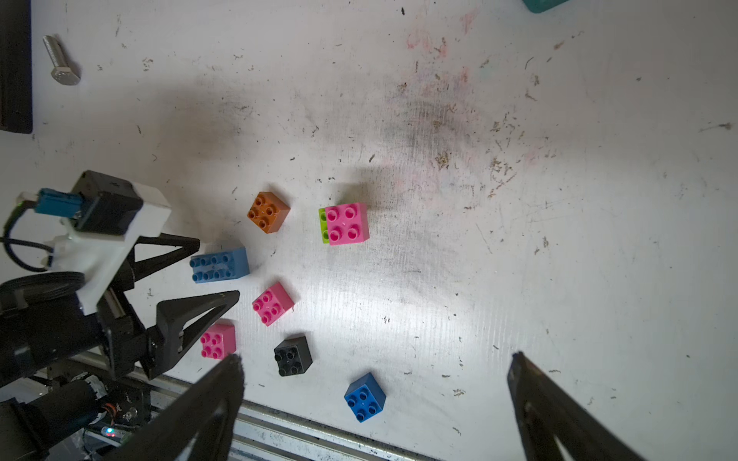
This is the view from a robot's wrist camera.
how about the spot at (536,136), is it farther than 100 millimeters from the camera Yes.
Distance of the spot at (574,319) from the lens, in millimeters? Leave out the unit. 238
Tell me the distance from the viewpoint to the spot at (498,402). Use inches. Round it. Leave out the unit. 10
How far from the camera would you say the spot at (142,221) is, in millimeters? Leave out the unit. 208
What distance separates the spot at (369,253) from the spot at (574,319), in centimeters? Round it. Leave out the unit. 20
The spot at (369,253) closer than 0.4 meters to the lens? Yes.
